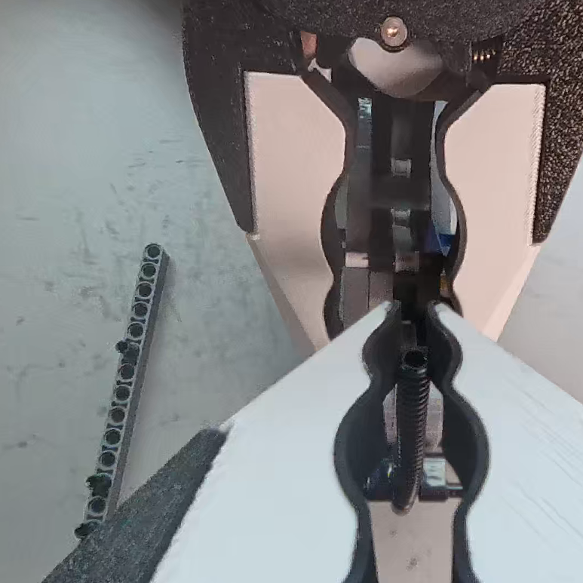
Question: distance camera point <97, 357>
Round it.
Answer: Point <97, 357> sits about 10 in away.

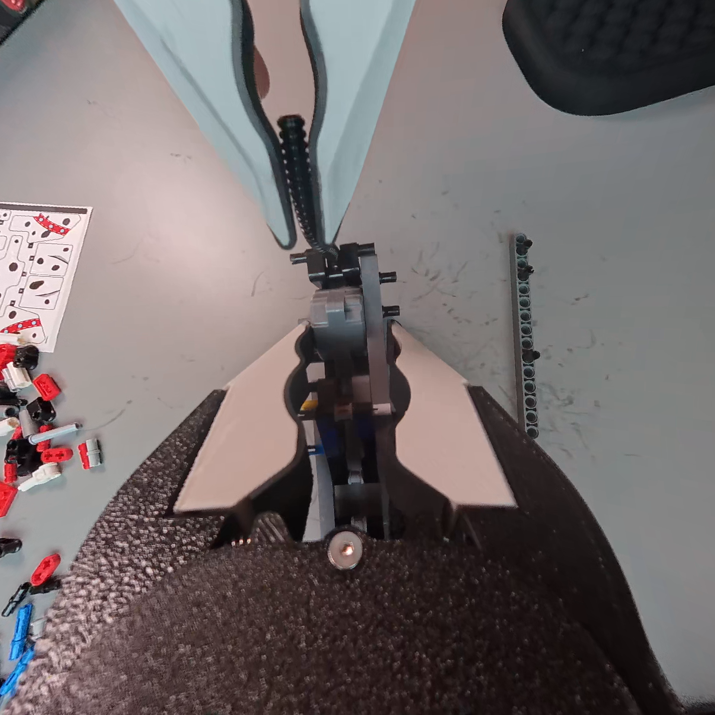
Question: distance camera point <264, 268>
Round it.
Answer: Point <264, 268> sits about 8 in away.

